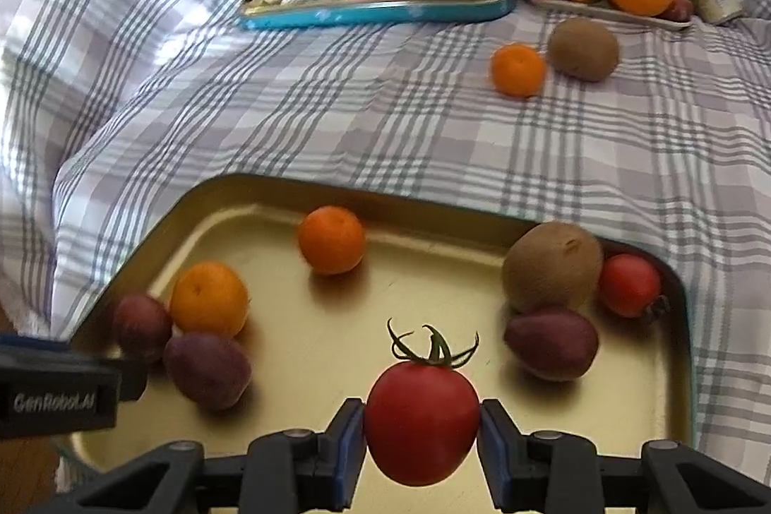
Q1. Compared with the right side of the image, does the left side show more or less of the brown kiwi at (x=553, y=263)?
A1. less

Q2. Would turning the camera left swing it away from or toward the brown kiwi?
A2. away from

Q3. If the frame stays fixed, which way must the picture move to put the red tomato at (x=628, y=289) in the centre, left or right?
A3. left

